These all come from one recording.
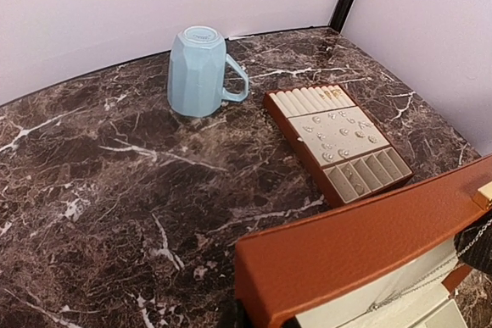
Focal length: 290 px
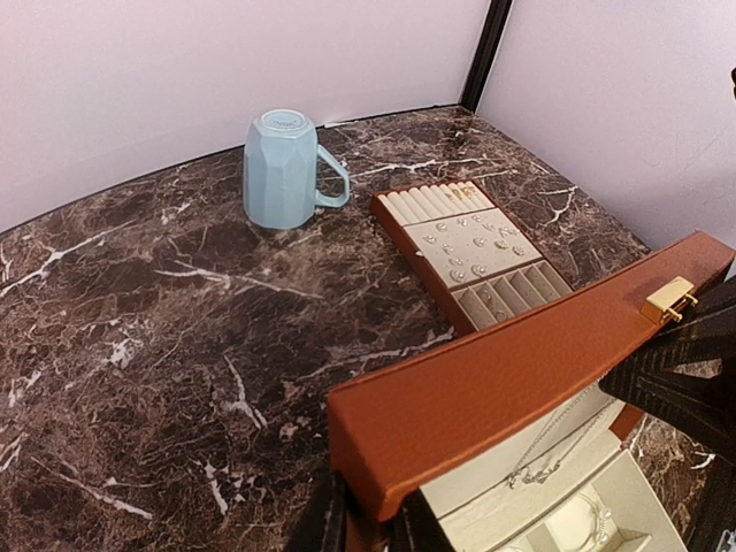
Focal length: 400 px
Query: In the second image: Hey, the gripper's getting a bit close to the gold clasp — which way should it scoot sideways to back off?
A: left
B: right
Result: A
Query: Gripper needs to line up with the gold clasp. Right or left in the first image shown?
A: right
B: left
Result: A
